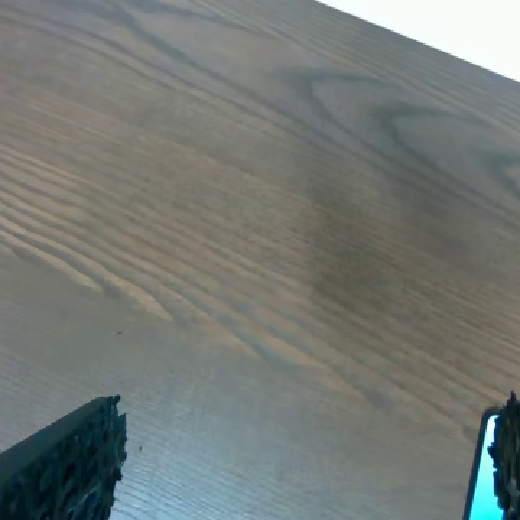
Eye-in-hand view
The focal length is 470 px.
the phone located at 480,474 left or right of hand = Right.
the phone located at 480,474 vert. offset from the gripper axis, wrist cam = Down 0.229 m.
